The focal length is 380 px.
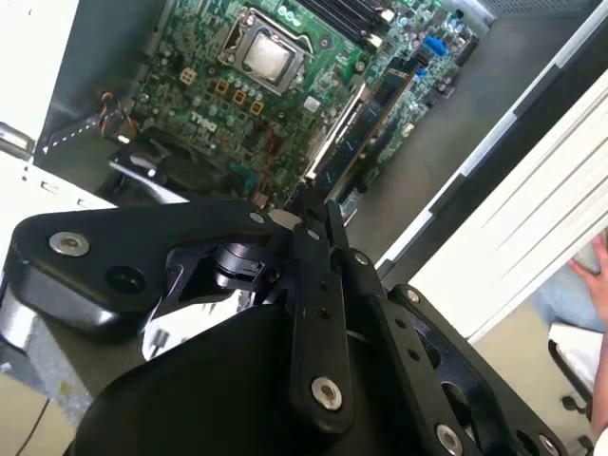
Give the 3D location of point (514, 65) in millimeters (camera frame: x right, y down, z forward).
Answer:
(157, -120, 276)

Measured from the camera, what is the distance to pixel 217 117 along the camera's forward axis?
0.366 metres

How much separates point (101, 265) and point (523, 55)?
31.4cm

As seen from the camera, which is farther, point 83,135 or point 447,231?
point 83,135

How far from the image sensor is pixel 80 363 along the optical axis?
6.1cm

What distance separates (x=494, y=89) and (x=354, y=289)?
0.254m

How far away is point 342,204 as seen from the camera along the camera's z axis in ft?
1.348

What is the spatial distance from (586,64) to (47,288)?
26.7 cm

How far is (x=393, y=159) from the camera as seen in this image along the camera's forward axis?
38.6cm

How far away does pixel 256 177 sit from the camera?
39.7 cm

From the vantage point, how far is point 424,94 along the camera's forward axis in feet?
1.184

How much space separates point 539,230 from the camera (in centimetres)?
46.8

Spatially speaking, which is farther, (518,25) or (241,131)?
(241,131)

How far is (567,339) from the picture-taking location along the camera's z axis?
849mm

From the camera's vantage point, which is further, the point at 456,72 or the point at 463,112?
the point at 456,72

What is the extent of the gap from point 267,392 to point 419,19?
356 mm

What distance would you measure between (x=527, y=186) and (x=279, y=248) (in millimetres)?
415

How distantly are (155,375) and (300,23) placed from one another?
0.338 m

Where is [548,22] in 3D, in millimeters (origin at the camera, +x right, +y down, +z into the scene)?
(174, -145, 263)

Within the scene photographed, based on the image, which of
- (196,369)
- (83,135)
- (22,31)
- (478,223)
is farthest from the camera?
(478,223)

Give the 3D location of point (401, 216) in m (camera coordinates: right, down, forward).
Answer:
(0.085, -0.010, 0.323)

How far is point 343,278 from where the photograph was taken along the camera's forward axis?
11.5 cm

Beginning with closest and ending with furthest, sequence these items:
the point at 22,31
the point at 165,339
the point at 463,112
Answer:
the point at 22,31
the point at 463,112
the point at 165,339
